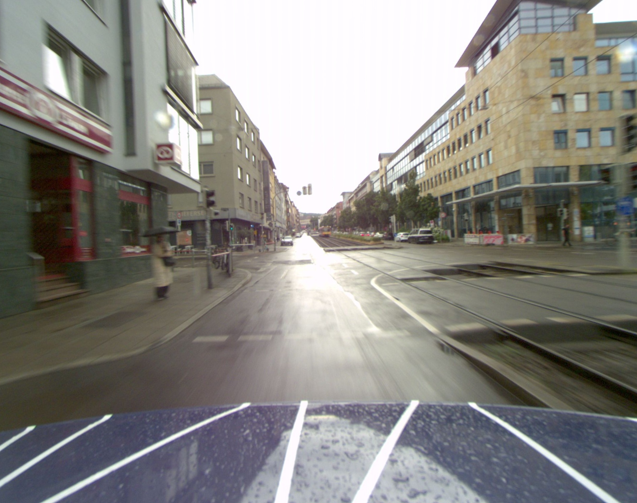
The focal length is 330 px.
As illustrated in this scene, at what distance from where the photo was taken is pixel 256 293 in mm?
9926

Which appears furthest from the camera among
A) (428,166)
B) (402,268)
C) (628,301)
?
(428,166)

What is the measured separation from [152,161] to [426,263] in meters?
12.8

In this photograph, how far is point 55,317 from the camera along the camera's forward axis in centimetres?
685

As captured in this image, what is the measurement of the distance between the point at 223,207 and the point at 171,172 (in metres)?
20.0

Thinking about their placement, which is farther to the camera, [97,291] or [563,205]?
[563,205]

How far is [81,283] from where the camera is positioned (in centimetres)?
852

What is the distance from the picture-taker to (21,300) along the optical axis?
659cm

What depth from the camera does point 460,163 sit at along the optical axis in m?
43.0

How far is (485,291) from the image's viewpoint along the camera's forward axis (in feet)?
28.6

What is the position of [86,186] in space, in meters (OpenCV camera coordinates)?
(-6.66, -1.88, 9.02)

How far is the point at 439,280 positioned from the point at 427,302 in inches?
146

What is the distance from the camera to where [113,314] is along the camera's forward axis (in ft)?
22.9

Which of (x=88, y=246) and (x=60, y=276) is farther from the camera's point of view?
(x=88, y=246)

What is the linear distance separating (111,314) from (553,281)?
11.6 metres

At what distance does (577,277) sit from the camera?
33.6ft

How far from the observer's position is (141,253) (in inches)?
476

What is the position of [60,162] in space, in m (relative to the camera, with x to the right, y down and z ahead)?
(-7.17, -2.46, 8.69)

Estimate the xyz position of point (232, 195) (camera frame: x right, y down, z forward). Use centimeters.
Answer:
(-872, -569, 3237)

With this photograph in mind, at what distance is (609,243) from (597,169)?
8.51 meters

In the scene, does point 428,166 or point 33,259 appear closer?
point 33,259

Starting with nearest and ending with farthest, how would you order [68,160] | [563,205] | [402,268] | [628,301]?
1. [628,301]
2. [68,160]
3. [402,268]
4. [563,205]

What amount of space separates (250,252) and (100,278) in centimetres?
2249
